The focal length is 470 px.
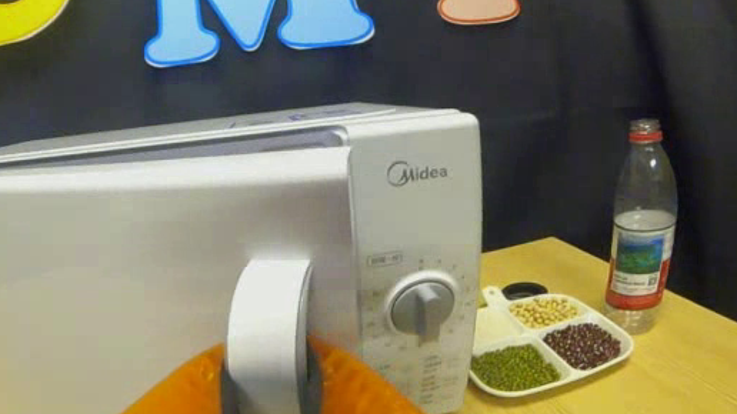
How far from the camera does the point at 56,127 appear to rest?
1.781 feet

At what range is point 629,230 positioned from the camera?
0.352 meters

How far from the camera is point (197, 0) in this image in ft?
1.827

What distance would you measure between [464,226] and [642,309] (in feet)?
0.799

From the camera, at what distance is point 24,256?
13.9 cm

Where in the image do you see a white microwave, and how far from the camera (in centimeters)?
[144, 299], 14.0 centimeters

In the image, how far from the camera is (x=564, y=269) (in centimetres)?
51.2

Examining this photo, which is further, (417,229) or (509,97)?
(509,97)

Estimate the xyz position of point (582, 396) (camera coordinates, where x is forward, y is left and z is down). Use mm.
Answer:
(289, -160, 157)

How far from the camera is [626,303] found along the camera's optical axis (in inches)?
14.16

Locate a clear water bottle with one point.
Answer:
(642, 227)

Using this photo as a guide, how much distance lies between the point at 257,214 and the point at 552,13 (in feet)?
2.439

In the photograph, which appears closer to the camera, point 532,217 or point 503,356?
point 503,356

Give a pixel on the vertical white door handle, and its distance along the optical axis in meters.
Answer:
(269, 327), 0.119 meters

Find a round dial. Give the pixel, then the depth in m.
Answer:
(423, 306), 0.242 m

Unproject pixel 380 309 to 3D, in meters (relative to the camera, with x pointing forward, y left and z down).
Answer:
(0.241, -0.008, 0.061)

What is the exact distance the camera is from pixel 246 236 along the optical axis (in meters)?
0.134

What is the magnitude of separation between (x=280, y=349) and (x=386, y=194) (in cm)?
12.0

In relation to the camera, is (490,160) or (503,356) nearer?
(503,356)

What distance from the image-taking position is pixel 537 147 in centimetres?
70.4
